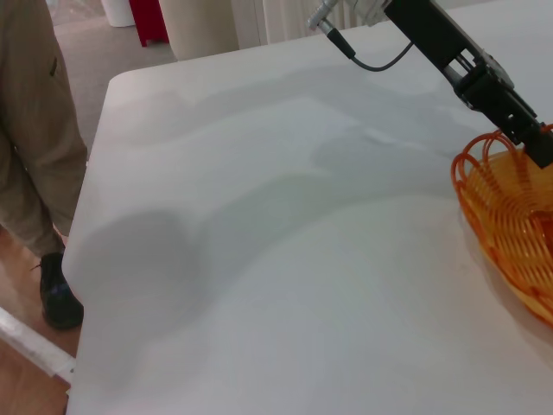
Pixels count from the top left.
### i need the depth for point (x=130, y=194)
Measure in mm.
450 millimeters.

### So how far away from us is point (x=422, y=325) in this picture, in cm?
29.7 centimeters.

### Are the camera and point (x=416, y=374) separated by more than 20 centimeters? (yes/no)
Yes.

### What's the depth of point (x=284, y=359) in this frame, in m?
0.291 meters.

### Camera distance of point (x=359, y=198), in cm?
40.2 centimeters.

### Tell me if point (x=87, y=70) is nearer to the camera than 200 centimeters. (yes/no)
No.

